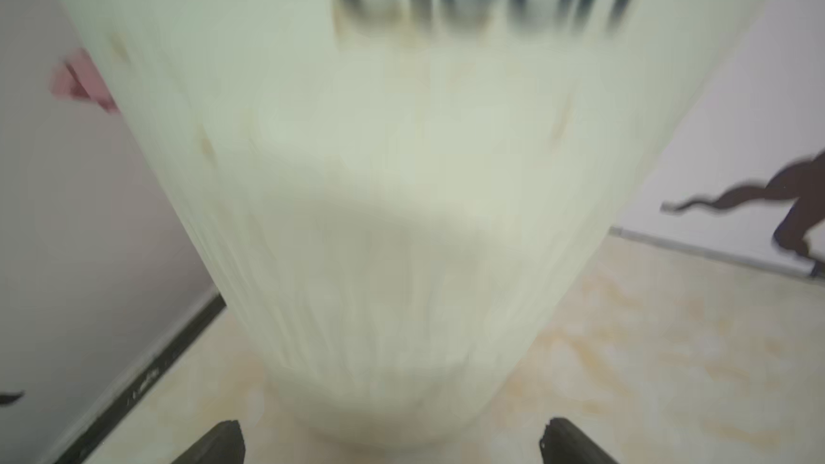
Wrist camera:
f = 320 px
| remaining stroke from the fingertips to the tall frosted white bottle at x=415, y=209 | 0.8 centimeters |
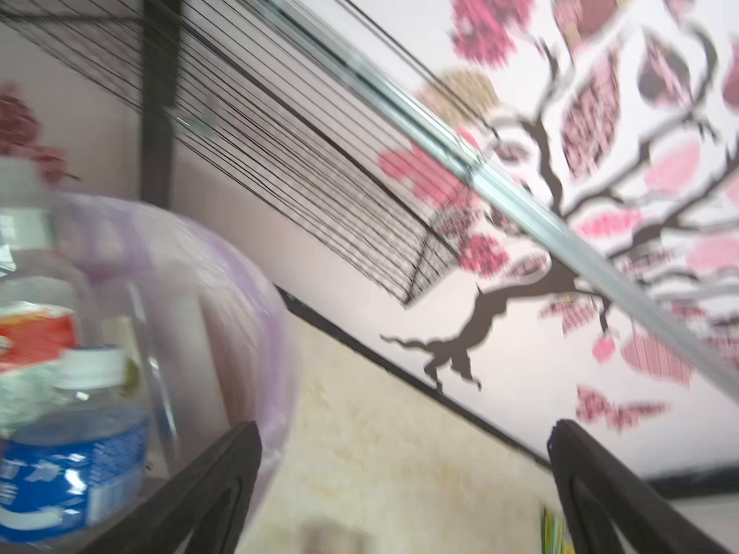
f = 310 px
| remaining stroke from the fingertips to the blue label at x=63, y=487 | 3.5 centimeters |
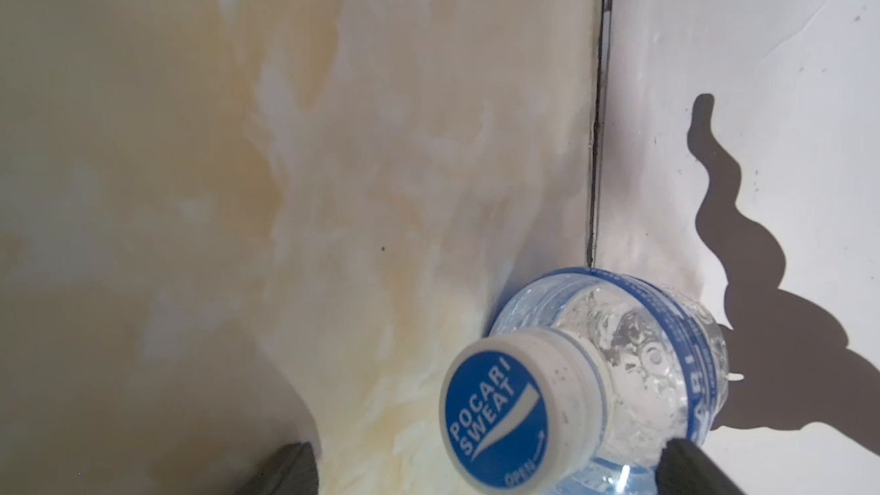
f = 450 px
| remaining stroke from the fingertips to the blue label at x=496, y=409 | 0.6 centimeters |
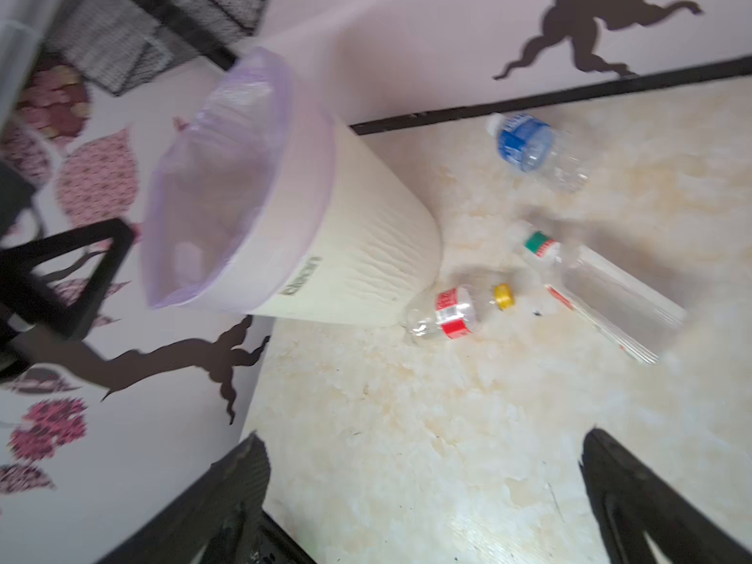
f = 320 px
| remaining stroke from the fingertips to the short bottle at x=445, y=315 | 28.3 centimeters |
